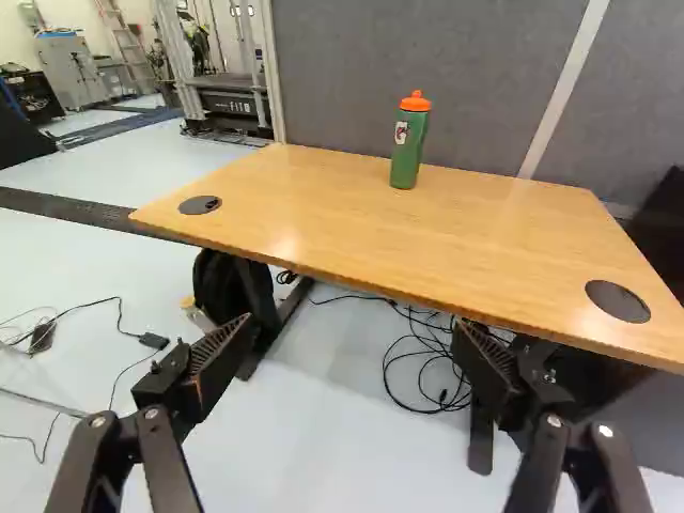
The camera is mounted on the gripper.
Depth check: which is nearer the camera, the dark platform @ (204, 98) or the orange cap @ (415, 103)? the orange cap
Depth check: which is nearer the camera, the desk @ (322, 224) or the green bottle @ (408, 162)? the desk
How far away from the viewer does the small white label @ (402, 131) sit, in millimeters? 601 mm
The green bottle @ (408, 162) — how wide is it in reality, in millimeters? 72 mm
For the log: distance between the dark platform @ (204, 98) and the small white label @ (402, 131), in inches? 125.0 in
